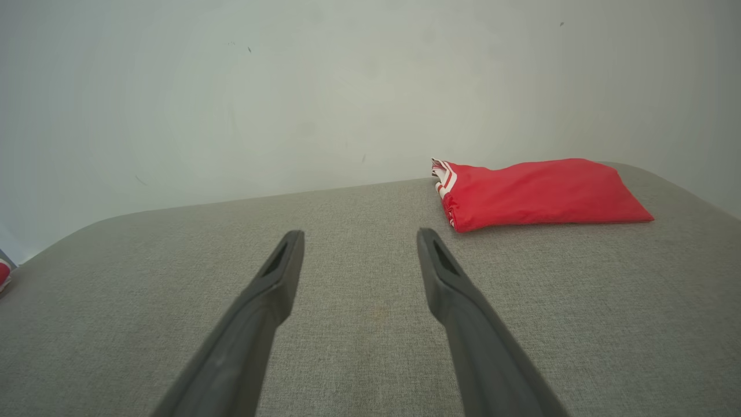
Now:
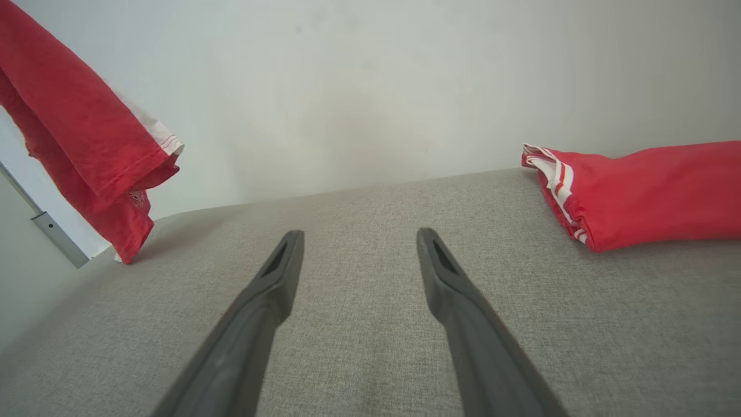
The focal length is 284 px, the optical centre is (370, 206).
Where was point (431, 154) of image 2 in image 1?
[368, 165]
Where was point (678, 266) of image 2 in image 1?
[513, 241]
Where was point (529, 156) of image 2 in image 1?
[434, 167]
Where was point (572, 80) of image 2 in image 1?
[476, 109]
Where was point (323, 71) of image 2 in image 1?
[272, 88]
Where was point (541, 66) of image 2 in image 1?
[452, 97]
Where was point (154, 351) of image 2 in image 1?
[111, 323]
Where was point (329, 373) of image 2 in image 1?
hidden
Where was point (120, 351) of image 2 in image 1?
[77, 327]
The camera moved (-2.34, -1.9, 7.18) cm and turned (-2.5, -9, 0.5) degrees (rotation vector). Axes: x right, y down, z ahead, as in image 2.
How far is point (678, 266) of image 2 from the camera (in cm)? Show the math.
Match in image 1: (513, 241)
Lens distortion: too large to triangulate
Estimated depth ~ 17.7 cm
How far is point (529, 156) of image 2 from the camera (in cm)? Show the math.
Match in image 1: (434, 167)
Lens distortion: small
Without the rotation = (434, 167) rotated by (2.5, 9, -0.5) degrees = (483, 151)
Disparity in x = 483 - 529 = -46 px
Pixels from centre = 483 - 370 = 113 px
Depth = (focal length * move right - pixels from centre * move ahead) / disparity = (284 * (-2.34) - 113 * 7.18) / (-46) = (-664.56 - 811.34) / (-46) = -1475.9 / (-46) = 32.1 cm
